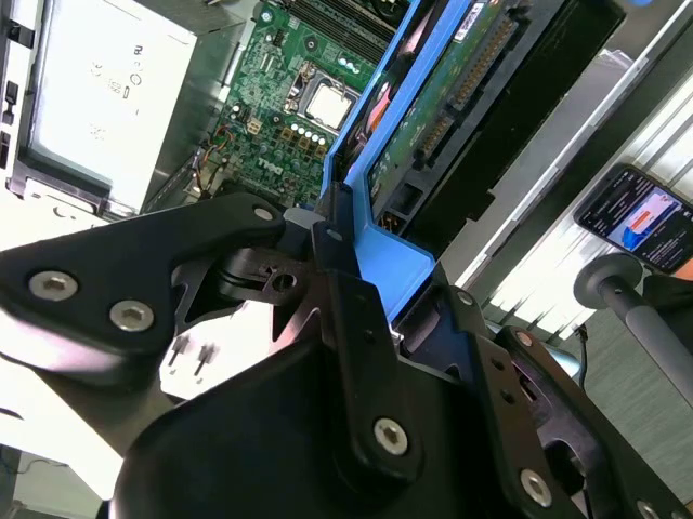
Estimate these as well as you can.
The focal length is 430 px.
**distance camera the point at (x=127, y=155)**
28.4 centimeters

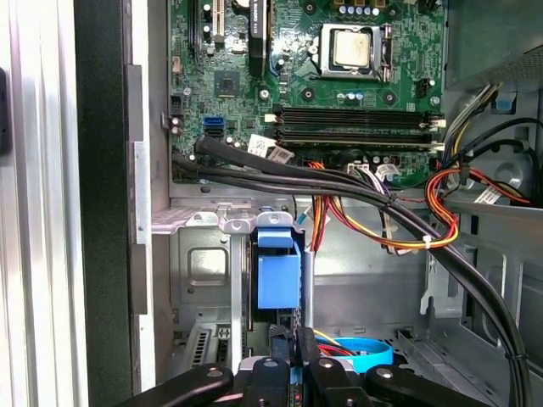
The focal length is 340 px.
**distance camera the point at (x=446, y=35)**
31.0 centimeters

